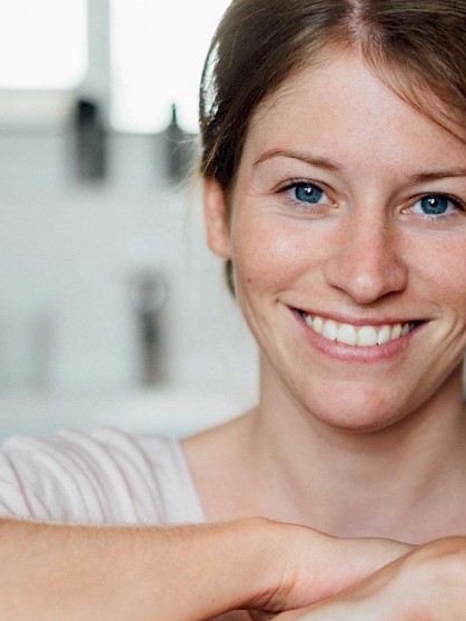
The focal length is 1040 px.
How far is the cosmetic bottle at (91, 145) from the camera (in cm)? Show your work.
Edge pixels: (87, 97), (91, 183)
Actual span: about 20.9 cm
Span in the image = sqrt((91 - 87)^2 + (183 - 97)^2) = 86 px
Depth = focal length * actual span / span in the image = 1040 * 20.9 / 86 = 252.7 cm
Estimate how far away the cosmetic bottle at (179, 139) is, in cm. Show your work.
Edge pixels: (175, 104), (176, 184)
Actual span: about 19.6 cm
Span in the image = sqrt((176 - 175)^2 + (184 - 104)^2) = 80 px
Depth = focal length * actual span / span in the image = 1040 * 19.6 / 80 = 254.8 cm
